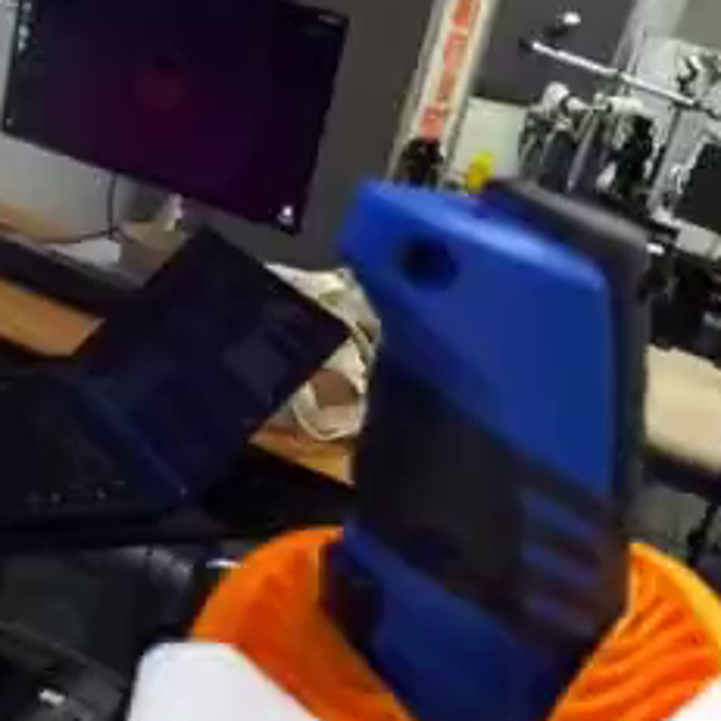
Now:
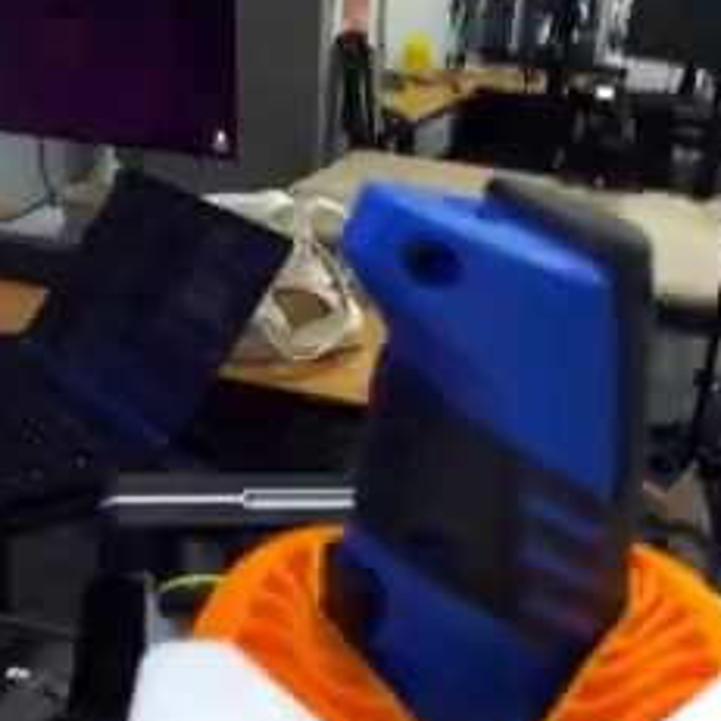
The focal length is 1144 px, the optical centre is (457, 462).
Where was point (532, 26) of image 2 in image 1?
[593, 169]
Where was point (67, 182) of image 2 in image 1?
[128, 219]
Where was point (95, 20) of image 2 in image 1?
[196, 78]
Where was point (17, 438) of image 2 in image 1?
[42, 457]
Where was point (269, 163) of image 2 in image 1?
[321, 243]
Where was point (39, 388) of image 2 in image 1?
[72, 413]
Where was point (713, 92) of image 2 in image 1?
out of view
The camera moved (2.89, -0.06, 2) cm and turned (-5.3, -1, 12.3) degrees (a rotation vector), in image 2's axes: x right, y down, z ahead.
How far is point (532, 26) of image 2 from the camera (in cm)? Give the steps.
Match in image 1: (593, 169)
Lens distortion: small
Without the rotation = (593, 169) rotated by (5.3, 1, -12.3) degrees = (538, 28)
Parallax in x = 538 - 532 = 6 px, too small to triangulate
Depth ≈ 395.4 cm
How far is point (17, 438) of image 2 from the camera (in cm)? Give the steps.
Match in image 1: (42, 457)
Lens distortion: small
Without the rotation = (42, 457) rotated by (5.3, 1, -12.3) degrees = (61, 438)
Parallax in x = 61 - 17 = 44 px
Pixels from centre = 61 - 457 = -396 px
Depth = (focal length × move right - pixels from centre × move ahead) / parallax = (1144 × 2.89 - (-396) × 2) / 44 = (3306.16 - (-792)) / 44 = 4098.16 / 44 = 93.1 cm
